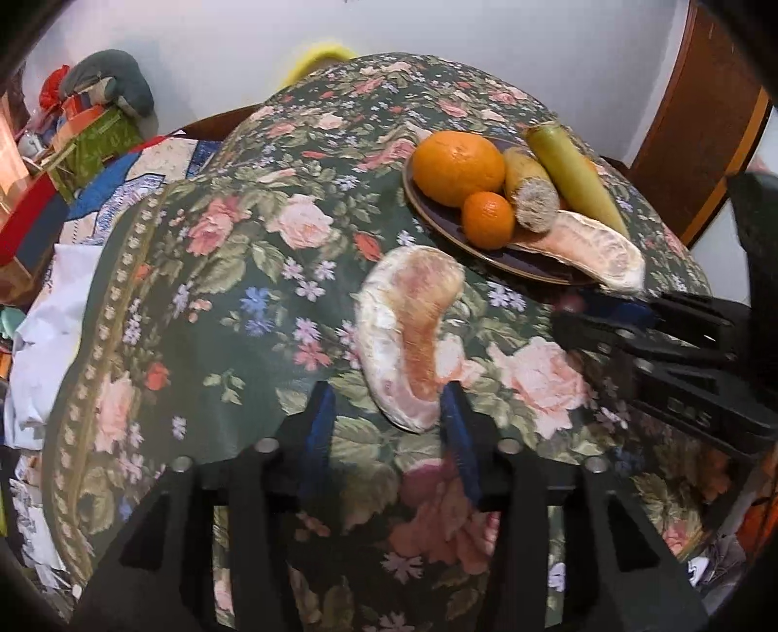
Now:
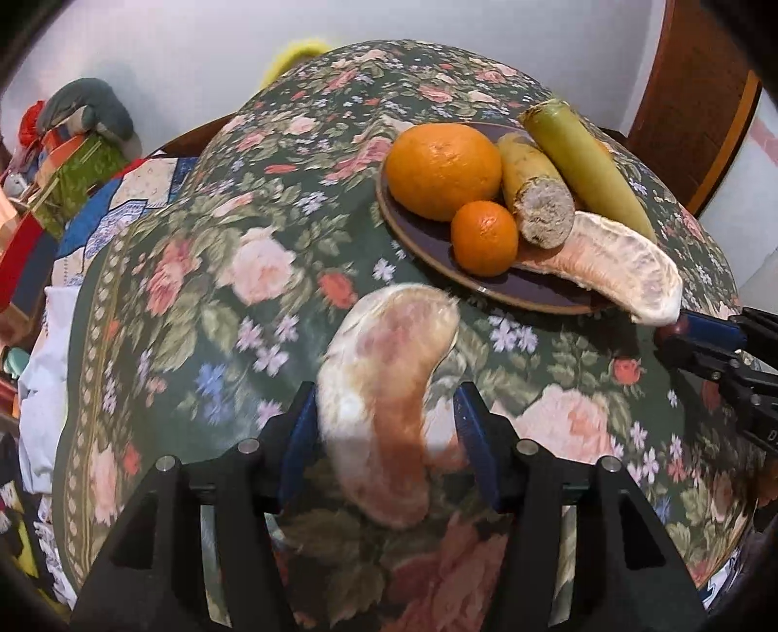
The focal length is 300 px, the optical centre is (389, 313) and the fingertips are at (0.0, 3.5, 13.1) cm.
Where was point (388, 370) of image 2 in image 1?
[412, 301]
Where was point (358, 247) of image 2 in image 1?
[385, 220]
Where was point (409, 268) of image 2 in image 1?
[425, 239]
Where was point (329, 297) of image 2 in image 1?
[361, 251]
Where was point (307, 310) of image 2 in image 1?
[342, 259]
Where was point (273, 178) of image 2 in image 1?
[310, 160]
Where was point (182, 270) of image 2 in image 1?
[230, 220]
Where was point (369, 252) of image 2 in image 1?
[394, 225]
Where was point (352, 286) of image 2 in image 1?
[380, 247]
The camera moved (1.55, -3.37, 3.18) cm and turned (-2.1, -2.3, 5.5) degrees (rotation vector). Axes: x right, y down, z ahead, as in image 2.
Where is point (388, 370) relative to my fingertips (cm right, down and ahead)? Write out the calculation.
Same point in image 1: (412, 301)
Lens distortion: small
Corrected for the turn = (412, 301) rotated by (2.1, 2.3, -5.5) degrees = (422, 287)
Parallax in y = 287 − 370 = -83 px
Pixels from centre = 287 − 313 = -26 px
Depth = (focal length × move down − pixels from centre × move ahead) ÷ parallax = (300 × (-3.37) − (-26) × 3.18) ÷ (-83) = (-1011 − (-82.68)) ÷ (-83) = -928.32 ÷ (-83) = 11.2 cm
Right of the camera = (x − centre x) × depth ÷ focal length = (388 − 389) × 11.2 ÷ 300 = 0.0 cm
Down from the camera = (y − centre y) × depth ÷ focal length = (370 − 313) × 11.2 ÷ 300 = 2.1 cm
Offset = (right, down, depth) − fingertips = (0.0, 2.1, 11.2) − (0.0, 3.5, 13.1) = (0.0, -1.4, -1.9) cm
Between the fingers? maybe
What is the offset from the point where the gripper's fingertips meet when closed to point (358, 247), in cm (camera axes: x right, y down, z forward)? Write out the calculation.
Same point in image 1: (385, 220)
Lens distortion: too large to triangulate
Depth ≈ 15.5 cm
Right of the camera = (x − centre x) × depth ÷ focal length = (358 − 389) × 15.5 ÷ 300 = -1.6 cm
Down from the camera = (y − centre y) × depth ÷ focal length = (247 − 313) × 15.5 ÷ 300 = -3.4 cm
Offset = (right, down, depth) − fingertips = (-1.6, -3.4, 15.5) − (0.0, 3.5, 13.1) = (-1.6, -6.9, 2.4) cm
Between the fingers? no
